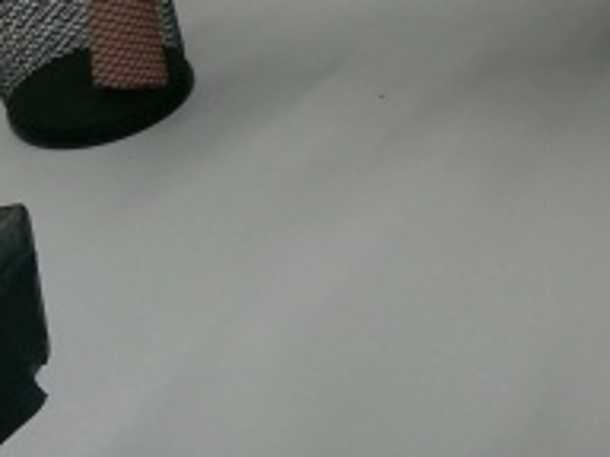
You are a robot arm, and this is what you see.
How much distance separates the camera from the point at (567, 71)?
28.0 centimetres.
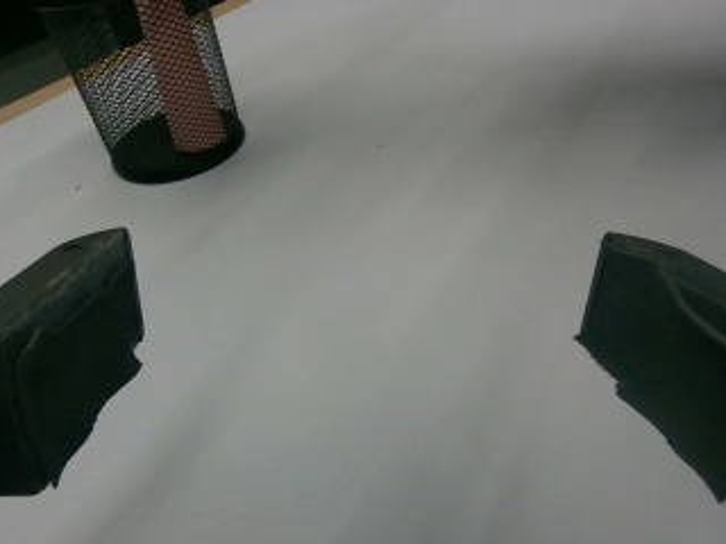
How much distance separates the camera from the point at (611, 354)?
8.4 centimetres.
